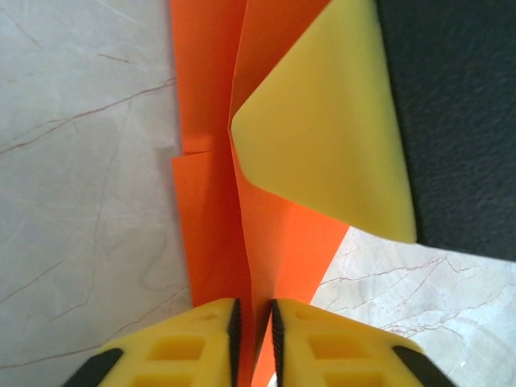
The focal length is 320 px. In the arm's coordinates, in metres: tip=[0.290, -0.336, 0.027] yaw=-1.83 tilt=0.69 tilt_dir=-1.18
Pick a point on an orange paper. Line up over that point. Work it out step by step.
Orange paper: at (256, 247)
Spot straight below the gripper: (247, 308)
Gap right in the image ≈ 0.003 m
Gap up in the image ≈ 0.018 m
Image right, in the arm's axes = (cos(yaw), sin(yaw)) = (cos(-1.83), sin(-1.83)) = (-0.256, -0.967)
Image up, in the arm's axes = (-sin(yaw), cos(yaw)) = (0.967, -0.256)
Move = gap right · image right + gap up · image up = 0.003 · (-0.256, -0.967) + 0.018 · (0.967, -0.256) = (0.017, -0.008) m
New position = tip + move = (0.290, -0.336) + (0.017, -0.008) = (0.307, -0.344) m
Distance to move = √(0.017² + (-0.008)²) = 0.019 m
Already lined up (within 0.02 m)? 0.019 < 0.02, so yes
